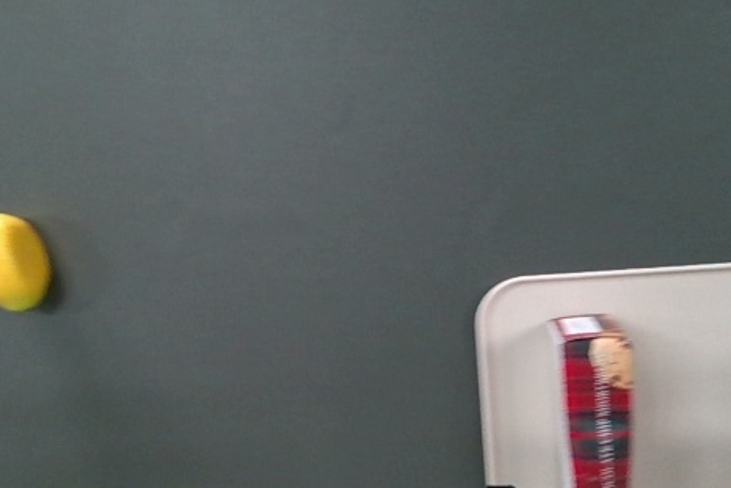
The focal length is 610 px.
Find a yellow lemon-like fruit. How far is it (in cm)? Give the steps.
Position in the image: (3, 254)
Opposite edges: (5, 214), (5, 308)
Size in pixels = 308 − 214 = 94 px
True size ≈ 7.7 cm
Distance = focal length × true size / size in pixels = 610 × 7.7 / 94 = 50.0 cm
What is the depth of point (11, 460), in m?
0.548
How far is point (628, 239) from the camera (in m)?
0.414
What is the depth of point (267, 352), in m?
0.481
